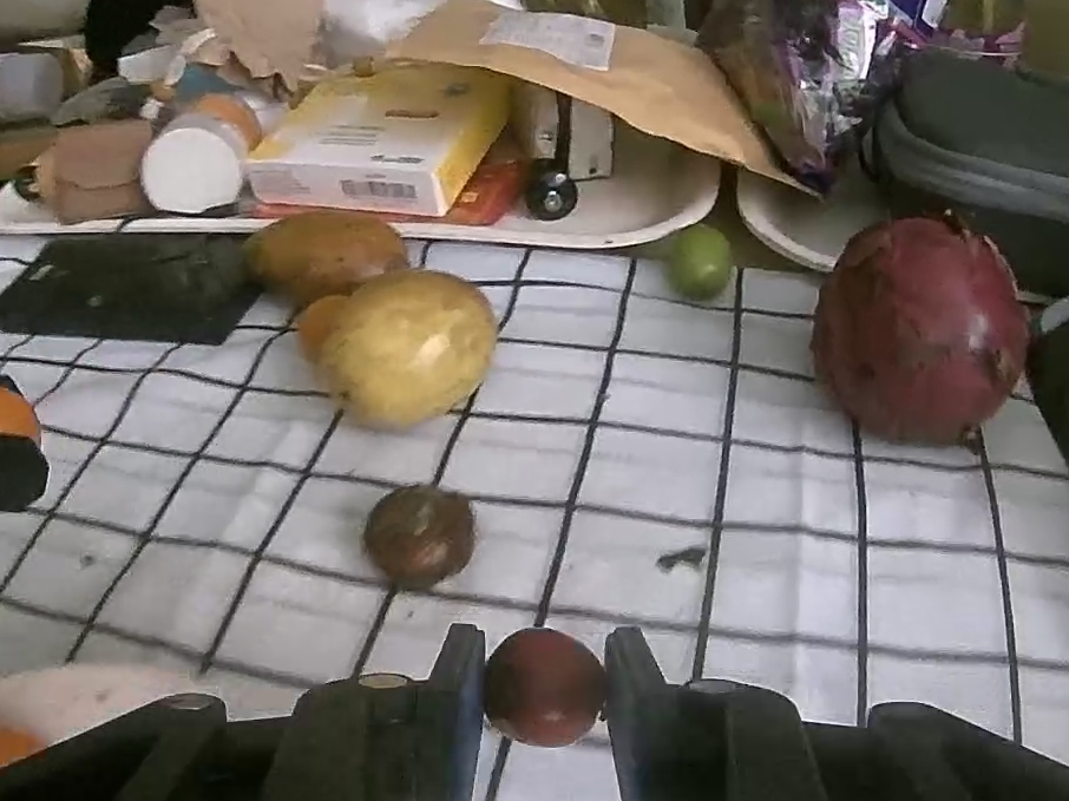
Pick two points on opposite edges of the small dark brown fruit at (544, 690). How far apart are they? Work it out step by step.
True size ≈ 1.9 cm
Opposite edges: (540, 746), (549, 628)
Apparent size = √((549 - 540)² + (746 - 628)²) = 118 px
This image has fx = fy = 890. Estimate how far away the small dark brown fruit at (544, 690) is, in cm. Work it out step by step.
Distance from the camera = focal length · true size / apparent size = 890 · 1.9 / 118 = 14.3 cm
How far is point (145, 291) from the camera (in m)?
0.376
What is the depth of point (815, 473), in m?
0.285
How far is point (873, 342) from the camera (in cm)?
26.6
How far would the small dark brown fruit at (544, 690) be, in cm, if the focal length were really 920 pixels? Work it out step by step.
Distance from the camera = focal length · true size / apparent size = 920 · 1.9 / 118 = 14.8 cm
